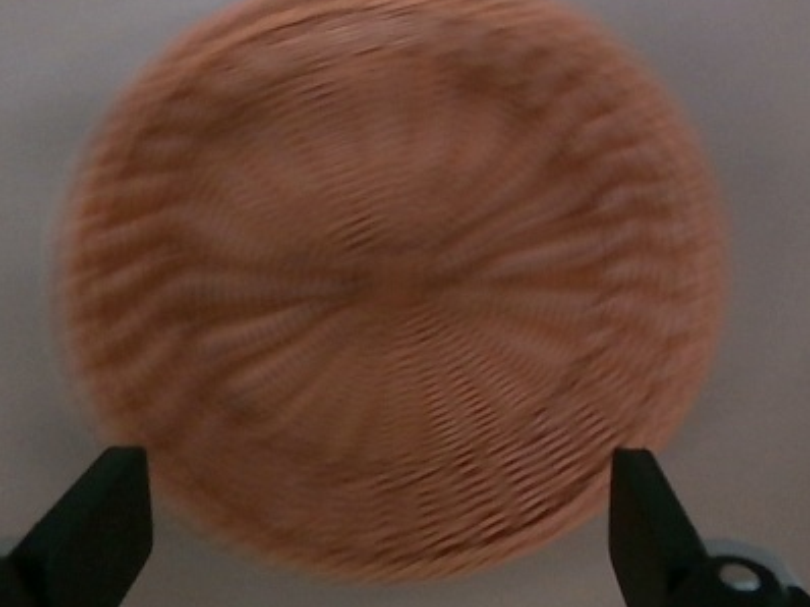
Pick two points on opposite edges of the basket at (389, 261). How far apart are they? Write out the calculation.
True size ≈ 28.7 cm
Edge pixels: (163, 491), (620, 47)
Size in pixels = sqrt((620 - 163)^2 + (491 - 47)^2) = 637 px
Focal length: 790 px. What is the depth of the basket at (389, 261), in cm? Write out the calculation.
Distance = focal length * true size / size in pixels = 790 * 28.7 / 637 = 35.6 cm
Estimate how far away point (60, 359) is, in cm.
39.8
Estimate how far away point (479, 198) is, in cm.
38.3
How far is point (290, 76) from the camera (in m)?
0.358
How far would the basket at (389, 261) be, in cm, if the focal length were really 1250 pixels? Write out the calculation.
Distance = focal length * true size / size in pixels = 1250 * 28.7 / 637 = 56.3 cm
